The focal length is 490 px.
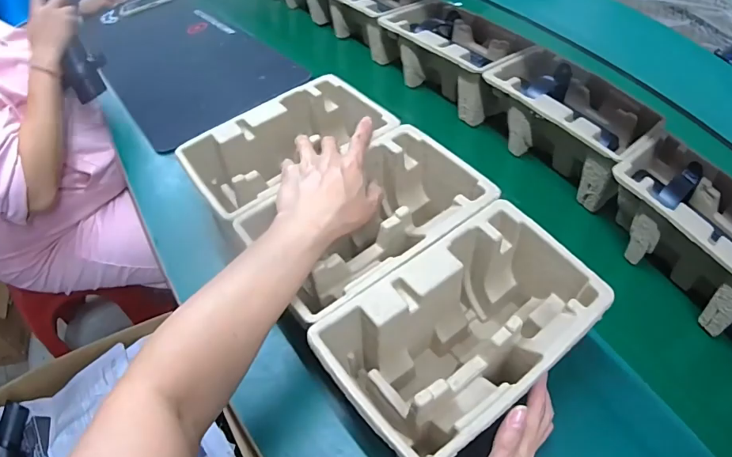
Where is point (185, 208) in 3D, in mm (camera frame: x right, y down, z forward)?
(-244, -27, 627)

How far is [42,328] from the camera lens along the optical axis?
95.5 centimetres

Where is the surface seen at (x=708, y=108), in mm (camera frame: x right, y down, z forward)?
(649, -224, 730)

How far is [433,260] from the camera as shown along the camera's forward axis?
0.41 metres

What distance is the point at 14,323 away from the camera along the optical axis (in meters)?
1.26

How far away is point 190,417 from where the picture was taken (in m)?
0.29

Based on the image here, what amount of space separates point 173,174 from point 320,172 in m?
0.33

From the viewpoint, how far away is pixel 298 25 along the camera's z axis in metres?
1.03

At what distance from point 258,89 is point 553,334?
2.026 feet

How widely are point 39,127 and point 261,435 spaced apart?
56.2 cm

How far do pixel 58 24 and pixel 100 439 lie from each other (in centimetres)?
68.7

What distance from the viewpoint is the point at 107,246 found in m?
0.81

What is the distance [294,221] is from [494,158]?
38.3 centimetres

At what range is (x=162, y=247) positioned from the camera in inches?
22.85

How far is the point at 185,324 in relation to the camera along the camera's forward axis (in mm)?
317

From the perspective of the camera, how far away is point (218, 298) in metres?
0.34

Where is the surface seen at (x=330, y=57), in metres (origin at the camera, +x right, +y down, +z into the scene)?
(-0.073, -0.359, 0.974)
